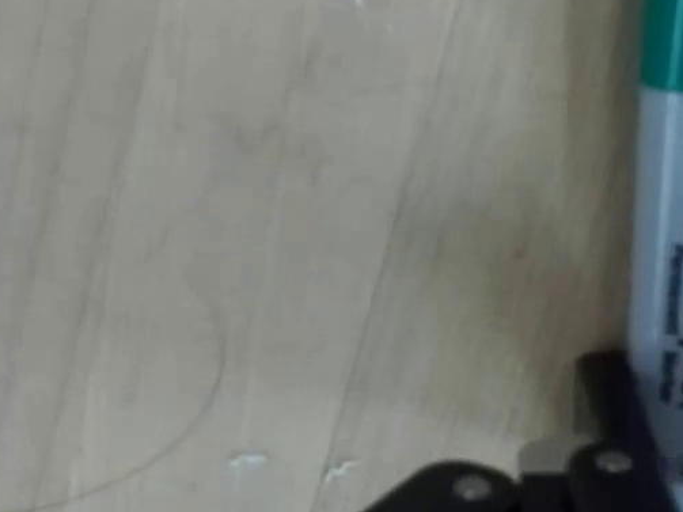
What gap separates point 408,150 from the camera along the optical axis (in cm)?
15.6

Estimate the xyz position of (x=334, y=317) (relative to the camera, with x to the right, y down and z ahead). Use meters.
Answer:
(-0.001, 0.010, 0.167)

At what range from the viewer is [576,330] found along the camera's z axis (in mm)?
162

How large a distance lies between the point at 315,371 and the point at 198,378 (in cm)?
2.0

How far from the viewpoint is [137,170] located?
162 mm

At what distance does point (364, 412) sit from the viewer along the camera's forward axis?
17.2cm

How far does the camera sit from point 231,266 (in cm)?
16.6

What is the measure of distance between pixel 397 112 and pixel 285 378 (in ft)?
0.161

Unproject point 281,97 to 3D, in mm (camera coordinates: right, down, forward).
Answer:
(-8, -24, 156)

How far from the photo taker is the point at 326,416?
173 mm

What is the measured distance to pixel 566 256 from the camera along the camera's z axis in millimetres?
158

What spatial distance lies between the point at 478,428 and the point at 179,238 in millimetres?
59

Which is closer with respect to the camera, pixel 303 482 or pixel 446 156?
pixel 446 156

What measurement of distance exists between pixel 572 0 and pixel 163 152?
66mm

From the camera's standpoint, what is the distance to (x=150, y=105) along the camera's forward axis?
0.159 m

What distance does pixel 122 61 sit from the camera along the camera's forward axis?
15.7 cm

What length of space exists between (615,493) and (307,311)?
67 millimetres

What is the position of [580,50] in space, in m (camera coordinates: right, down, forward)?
(0.036, -0.031, 0.148)

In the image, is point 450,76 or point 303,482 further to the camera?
point 303,482

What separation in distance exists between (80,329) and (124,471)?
1.08 inches
